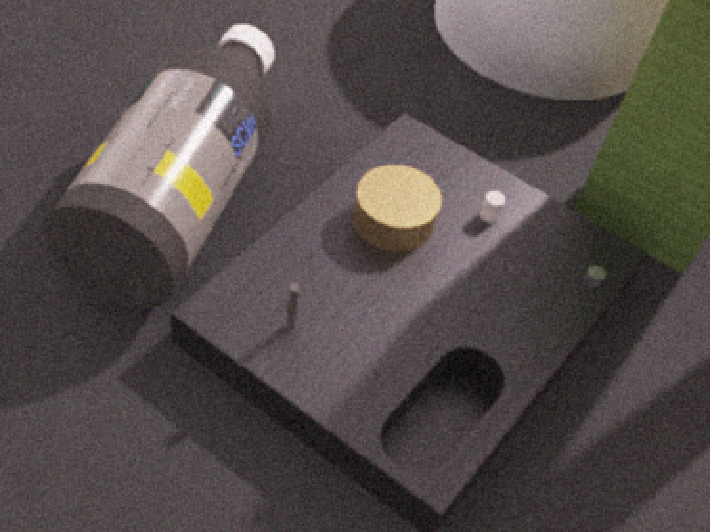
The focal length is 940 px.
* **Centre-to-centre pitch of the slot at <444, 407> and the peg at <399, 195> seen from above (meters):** 0.108
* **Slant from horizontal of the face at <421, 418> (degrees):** 0
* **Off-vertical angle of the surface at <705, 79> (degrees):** 0
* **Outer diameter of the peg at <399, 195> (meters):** 0.041
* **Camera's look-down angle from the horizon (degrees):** 50
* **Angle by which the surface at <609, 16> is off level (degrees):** 89
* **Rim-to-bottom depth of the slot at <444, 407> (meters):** 0.022
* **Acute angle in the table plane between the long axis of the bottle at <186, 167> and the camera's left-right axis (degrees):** 72
